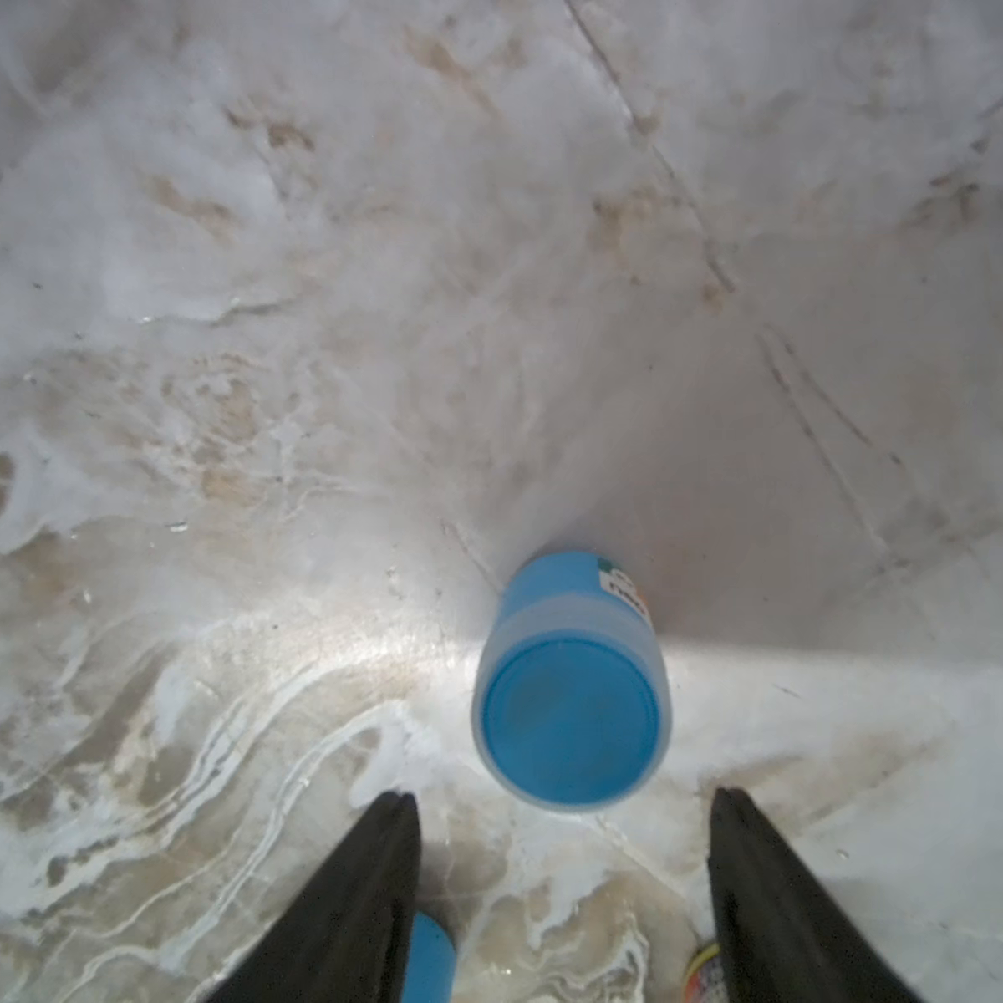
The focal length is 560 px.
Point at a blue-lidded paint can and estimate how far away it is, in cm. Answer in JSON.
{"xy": [572, 694], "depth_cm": 9.1}
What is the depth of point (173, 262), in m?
0.108
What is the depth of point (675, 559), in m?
0.120
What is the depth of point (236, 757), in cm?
13.4
